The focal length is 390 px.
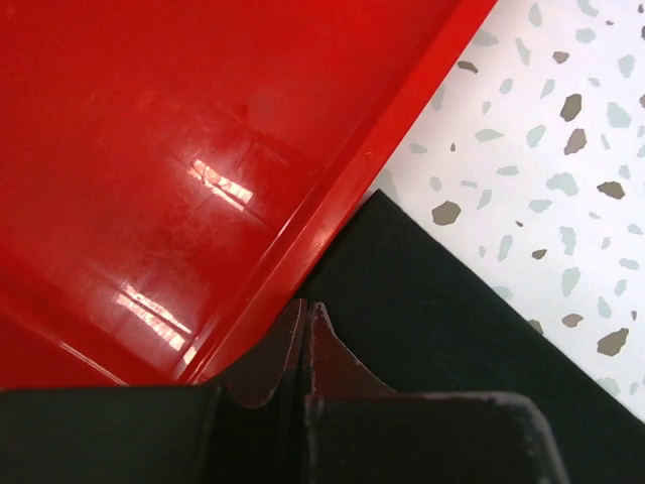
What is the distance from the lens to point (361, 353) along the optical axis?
0.763 feet

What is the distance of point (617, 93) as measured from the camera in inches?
10.20

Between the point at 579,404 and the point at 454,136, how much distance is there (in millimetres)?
187

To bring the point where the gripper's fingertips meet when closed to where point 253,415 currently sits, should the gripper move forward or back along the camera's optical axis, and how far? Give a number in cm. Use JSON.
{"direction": "back", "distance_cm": 10.6}

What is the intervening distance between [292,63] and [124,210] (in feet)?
0.429

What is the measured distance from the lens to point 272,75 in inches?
9.17

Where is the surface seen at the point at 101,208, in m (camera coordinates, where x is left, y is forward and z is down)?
(0.130, 0.222, -0.021)

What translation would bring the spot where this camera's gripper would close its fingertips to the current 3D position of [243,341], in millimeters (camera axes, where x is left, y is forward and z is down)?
(29, 21, 17)

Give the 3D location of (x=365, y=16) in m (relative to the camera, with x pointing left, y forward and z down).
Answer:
(-0.022, 0.239, -0.140)

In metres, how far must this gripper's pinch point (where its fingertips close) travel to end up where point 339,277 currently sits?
0.086

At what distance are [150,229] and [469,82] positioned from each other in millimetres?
215

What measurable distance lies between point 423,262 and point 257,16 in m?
0.178

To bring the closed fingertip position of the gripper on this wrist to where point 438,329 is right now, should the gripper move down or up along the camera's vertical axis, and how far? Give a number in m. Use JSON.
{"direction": "down", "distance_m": 0.026}

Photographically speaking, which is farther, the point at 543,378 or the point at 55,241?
the point at 543,378

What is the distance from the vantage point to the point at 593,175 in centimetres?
25.5

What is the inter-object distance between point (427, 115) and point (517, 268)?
11.2 cm

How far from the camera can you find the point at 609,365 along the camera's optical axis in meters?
0.252

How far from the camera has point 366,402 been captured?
3.3cm

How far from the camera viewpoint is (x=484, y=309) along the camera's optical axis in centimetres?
24.1

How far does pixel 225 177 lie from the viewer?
0.229 m

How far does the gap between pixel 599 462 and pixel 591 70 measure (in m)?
0.254

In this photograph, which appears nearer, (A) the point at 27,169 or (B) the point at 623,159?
(A) the point at 27,169

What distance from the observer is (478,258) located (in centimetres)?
24.5

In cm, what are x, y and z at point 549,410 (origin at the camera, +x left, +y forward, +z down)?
(-13.8, 24.3, 10.4)
